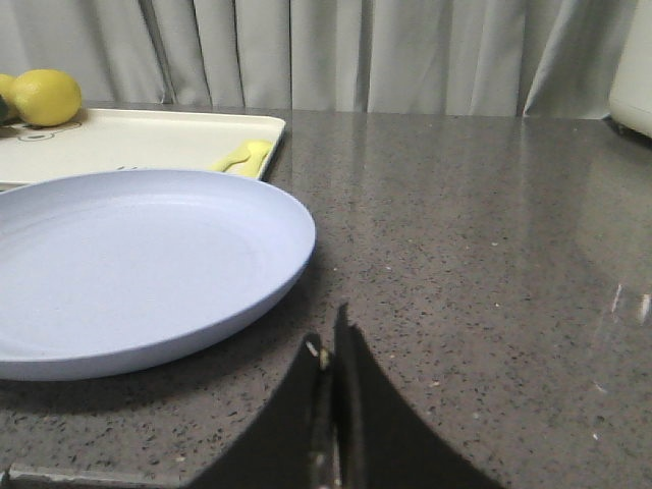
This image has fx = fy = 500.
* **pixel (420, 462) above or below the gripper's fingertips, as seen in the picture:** below
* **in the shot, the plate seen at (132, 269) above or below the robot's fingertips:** above
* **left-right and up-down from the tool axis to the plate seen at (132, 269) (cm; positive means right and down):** -12.1, 5.9
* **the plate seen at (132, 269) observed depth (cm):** 31.0
